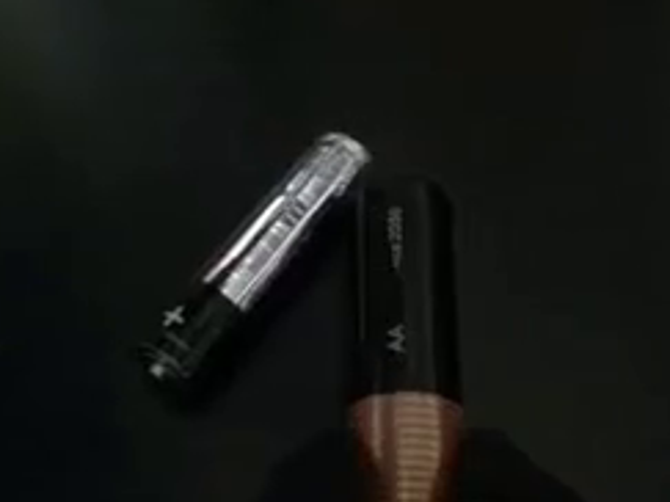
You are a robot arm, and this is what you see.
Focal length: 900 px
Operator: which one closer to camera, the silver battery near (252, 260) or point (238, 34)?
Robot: silver battery near (252, 260)
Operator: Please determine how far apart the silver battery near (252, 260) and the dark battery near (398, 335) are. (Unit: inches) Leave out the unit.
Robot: 0.8
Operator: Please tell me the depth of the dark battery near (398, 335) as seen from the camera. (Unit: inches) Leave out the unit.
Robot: 4.1
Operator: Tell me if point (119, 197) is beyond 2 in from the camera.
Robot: yes
